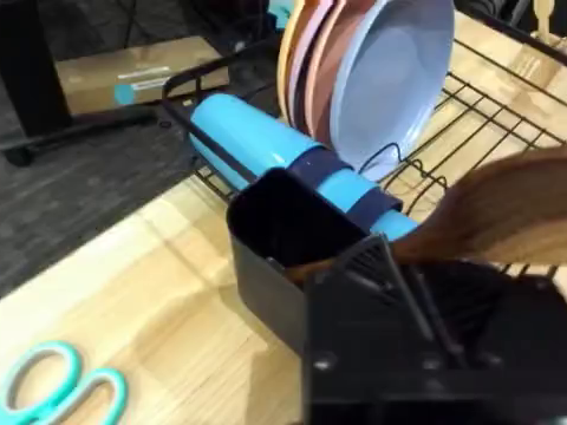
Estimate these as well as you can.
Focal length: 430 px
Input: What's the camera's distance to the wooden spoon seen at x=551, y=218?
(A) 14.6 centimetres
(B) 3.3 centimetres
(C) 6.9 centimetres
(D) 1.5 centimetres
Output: (A) 14.6 centimetres
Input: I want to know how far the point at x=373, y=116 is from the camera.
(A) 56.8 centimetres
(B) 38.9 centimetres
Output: (B) 38.9 centimetres
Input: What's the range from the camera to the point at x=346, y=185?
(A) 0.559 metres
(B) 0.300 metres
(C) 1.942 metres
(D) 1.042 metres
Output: (B) 0.300 metres
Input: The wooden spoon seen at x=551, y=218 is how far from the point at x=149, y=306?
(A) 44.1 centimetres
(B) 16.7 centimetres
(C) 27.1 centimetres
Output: (C) 27.1 centimetres
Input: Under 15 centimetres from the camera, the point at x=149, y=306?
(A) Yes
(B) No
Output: (B) No
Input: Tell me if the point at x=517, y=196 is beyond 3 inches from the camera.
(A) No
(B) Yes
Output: (B) Yes
